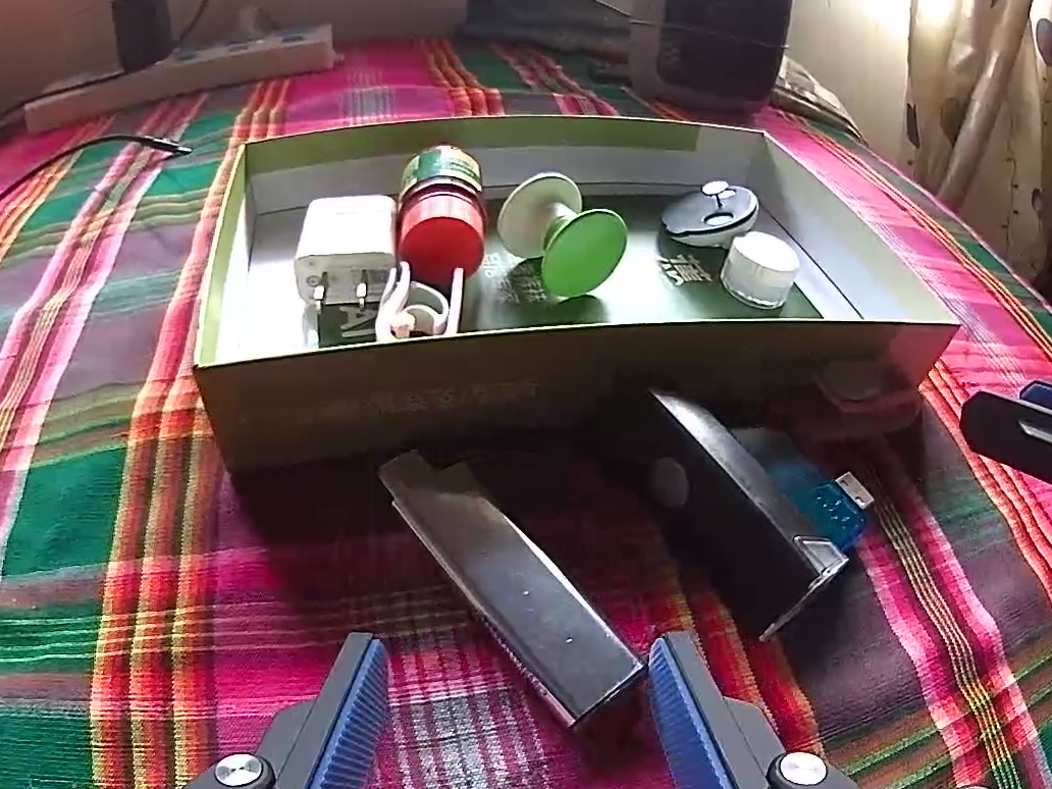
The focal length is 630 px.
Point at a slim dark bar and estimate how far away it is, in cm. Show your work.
Location: (516, 589)
Edge pixels: (472, 606), (539, 548)
Apparent size = √((539 − 472)² + (606 − 548)²) = 89 px
Real size ≈ 1.9 cm
Depth = focal length × real size / apparent size = 630 × 1.9 / 89 = 13.4 cm
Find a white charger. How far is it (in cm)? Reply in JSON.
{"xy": [343, 253], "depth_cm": 18.1}
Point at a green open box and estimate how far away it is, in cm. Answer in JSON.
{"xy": [465, 406], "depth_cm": 15.2}
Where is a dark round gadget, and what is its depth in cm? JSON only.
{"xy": [709, 214], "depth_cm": 22.7}
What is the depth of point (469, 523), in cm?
14.2
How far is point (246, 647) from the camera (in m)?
0.125
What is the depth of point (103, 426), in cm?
15.7
